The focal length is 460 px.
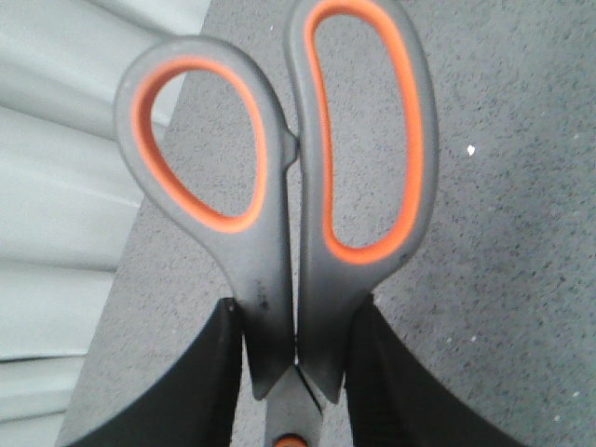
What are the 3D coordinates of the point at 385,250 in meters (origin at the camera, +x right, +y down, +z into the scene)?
(0.020, 0.010, 0.105)

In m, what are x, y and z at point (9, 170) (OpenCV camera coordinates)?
(-0.275, -0.033, 0.441)

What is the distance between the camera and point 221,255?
0.341 feet

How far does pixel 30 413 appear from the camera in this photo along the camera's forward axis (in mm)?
547

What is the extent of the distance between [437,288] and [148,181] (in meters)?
0.31

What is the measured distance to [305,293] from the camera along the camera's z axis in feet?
0.35

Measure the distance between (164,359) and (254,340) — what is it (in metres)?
0.44

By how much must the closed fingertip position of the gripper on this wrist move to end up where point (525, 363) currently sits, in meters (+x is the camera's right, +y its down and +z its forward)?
(0.157, 0.076, 0.204)

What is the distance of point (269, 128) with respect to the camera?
0.10m

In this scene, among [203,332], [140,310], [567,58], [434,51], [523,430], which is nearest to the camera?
[203,332]

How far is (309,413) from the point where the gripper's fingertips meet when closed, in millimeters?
22

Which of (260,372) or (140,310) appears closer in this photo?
(260,372)

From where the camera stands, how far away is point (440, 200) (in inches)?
14.95

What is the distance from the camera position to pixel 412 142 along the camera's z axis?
10.8cm

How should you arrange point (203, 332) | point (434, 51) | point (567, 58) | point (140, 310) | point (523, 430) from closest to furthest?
point (203, 332) → point (523, 430) → point (567, 58) → point (434, 51) → point (140, 310)

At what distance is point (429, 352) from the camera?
356 millimetres

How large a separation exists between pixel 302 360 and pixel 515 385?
272 mm

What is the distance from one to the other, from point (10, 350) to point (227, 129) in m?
0.34

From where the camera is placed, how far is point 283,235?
0.340ft

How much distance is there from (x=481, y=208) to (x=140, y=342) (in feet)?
1.31

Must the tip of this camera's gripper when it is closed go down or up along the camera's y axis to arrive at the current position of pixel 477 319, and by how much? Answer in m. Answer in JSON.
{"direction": "down", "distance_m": 0.052}

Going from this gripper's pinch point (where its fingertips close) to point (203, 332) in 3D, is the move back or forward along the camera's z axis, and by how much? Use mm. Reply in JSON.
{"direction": "back", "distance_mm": 23}

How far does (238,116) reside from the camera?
534mm

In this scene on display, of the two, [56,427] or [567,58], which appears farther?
[56,427]

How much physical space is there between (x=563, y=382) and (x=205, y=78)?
1.609 feet

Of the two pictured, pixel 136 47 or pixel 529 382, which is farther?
pixel 136 47

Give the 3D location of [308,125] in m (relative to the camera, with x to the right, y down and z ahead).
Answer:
(0.002, -0.018, 0.101)
